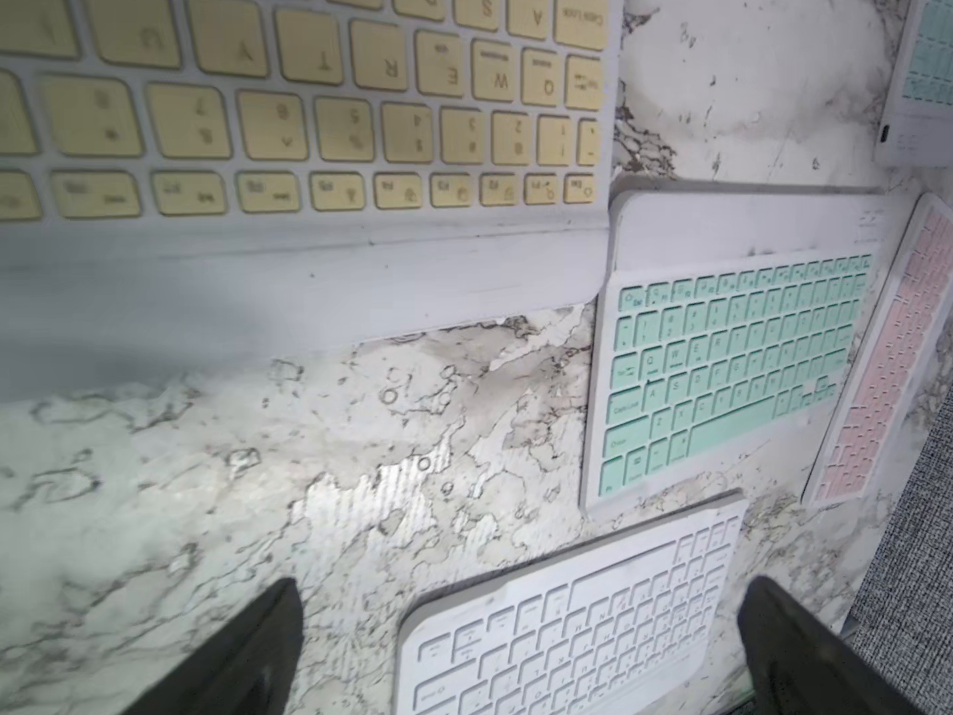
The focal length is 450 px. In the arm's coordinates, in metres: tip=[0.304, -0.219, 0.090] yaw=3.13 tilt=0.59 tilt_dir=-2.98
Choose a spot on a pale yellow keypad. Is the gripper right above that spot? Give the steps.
Pale yellow keypad: at (185, 109)
Where the gripper would land: (392, 430)
Offset right in the image: about -0.039 m
Offset up in the image: about 0.093 m
Image right, in the arm's axes = (cos(yaw), sin(yaw)) = (cos(3.13), sin(3.13)) = (-1.000, 0.012)
Image up, in the arm's axes = (-sin(yaw), cos(yaw)) = (-0.012, -1.000)
Move = offset right * image right + offset up * image up = -0.039 * (-1.000, 0.012) + 0.093 * (-0.012, -1.000) = (0.038, -0.093) m
Target = tip + move = (0.304, -0.219) + (0.038, -0.093) = (0.342, -0.312) m
Distance to move = sqrt(0.038^2 + (-0.093)^2) = 0.100 m
Lined up (within 0.02 m)? 0.100 >= 0.02, so no
